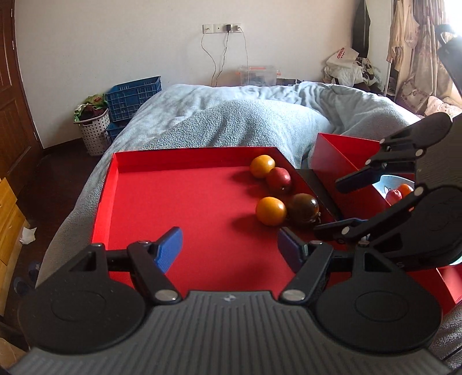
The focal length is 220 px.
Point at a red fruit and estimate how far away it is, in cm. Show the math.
Location: (279, 179)
Edge pixels: (273, 168), (285, 194)
Apparent span = √((285 - 273)² + (194 - 168)²) = 29 px
Real span ≈ 3.8 cm
Depth = focal length × real span / apparent span = 220 × 3.8 / 29 = 28.8 cm
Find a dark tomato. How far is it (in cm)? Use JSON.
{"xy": [304, 208], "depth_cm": 21.8}
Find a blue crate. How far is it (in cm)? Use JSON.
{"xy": [133, 97], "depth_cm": 148.5}
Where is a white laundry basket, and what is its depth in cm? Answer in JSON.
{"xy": [94, 130], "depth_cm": 142.9}
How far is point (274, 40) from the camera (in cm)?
168.1
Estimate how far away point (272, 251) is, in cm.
19.9
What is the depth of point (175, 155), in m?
0.294
